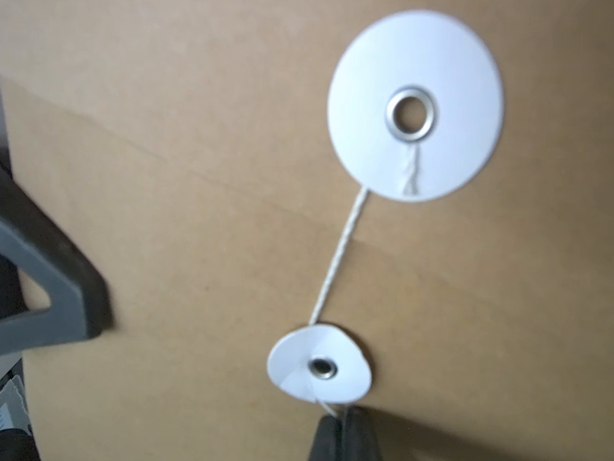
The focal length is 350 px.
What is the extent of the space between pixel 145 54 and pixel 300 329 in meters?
0.061

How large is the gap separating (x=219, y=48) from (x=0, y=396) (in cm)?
81.5

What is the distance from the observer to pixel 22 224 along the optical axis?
10.8 centimetres

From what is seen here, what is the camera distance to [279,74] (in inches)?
2.42

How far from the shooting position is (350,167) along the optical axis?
62mm

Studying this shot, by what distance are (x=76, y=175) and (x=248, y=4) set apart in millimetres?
65

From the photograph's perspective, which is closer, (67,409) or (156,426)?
(156,426)

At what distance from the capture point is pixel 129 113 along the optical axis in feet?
0.259

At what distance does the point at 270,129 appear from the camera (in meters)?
0.066

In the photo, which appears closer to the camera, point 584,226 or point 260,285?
point 584,226

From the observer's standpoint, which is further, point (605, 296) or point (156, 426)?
point (156, 426)

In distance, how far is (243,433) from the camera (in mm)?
108

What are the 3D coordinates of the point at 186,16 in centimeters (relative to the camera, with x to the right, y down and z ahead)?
(-2.1, -3.5, 6.5)

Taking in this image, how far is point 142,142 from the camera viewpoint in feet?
0.262

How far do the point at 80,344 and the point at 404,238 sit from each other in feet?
0.375

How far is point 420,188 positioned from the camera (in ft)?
0.194

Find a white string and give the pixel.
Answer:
(340, 249)

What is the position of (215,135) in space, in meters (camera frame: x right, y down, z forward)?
(-0.017, -0.017, 0.071)
